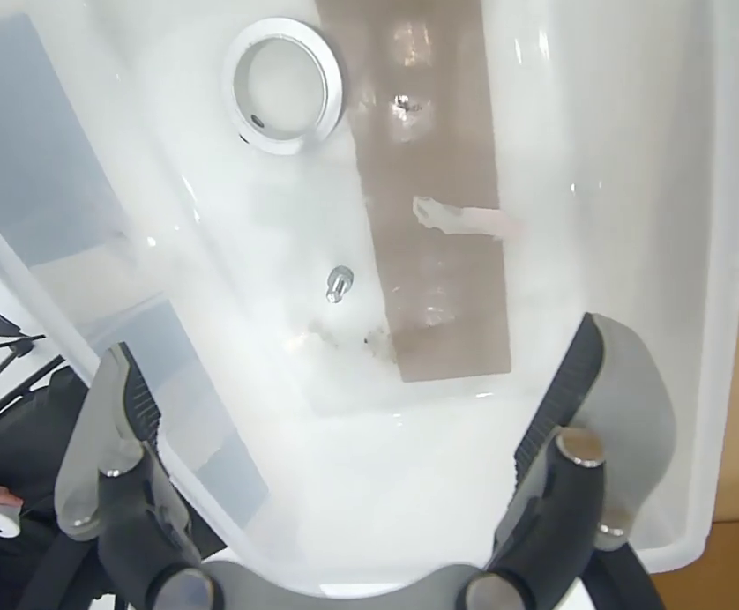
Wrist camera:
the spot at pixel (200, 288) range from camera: 22.8 centimetres
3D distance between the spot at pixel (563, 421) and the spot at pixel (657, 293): 15.6 centimetres
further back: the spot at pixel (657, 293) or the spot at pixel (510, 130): the spot at pixel (657, 293)
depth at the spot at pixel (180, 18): 16.2 centimetres
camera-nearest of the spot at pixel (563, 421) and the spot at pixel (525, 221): the spot at pixel (563, 421)
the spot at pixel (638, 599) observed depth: 7.5 centimetres
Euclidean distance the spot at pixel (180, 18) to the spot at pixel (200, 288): 12.5 centimetres
